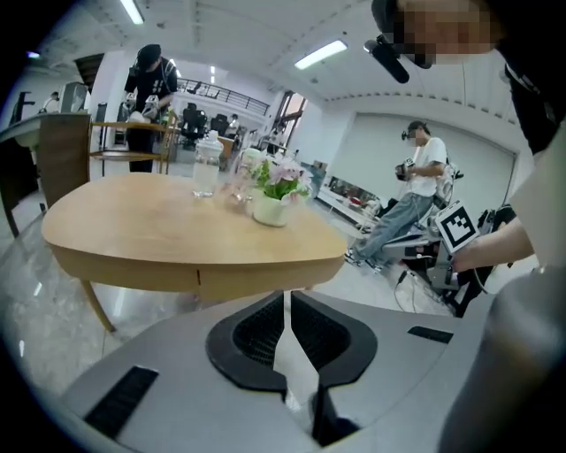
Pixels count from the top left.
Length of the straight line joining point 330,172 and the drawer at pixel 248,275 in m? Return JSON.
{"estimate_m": 3.47}
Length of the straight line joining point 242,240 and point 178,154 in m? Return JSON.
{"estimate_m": 3.56}
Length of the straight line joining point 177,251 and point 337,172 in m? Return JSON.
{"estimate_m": 3.48}
